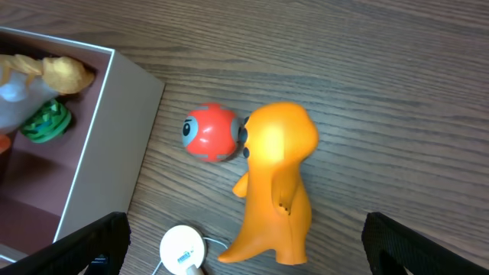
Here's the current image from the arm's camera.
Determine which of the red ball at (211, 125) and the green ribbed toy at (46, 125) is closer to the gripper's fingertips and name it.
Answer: The red ball.
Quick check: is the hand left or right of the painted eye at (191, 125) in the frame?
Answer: Right.
